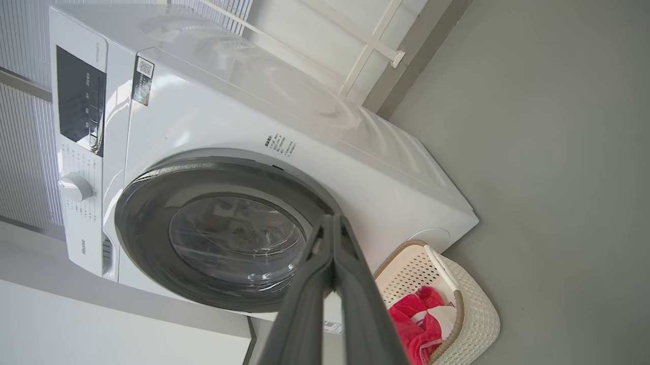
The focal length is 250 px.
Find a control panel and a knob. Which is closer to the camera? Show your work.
Control panel: pixel (78, 101), depth ≈ 36.6 cm
Knob: pixel (76, 187), depth ≈ 44.2 cm
Comparison: 36.6 < 44.2
Closer to the camera: control panel
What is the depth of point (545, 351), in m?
0.376
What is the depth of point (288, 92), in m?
0.536
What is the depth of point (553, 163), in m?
0.471
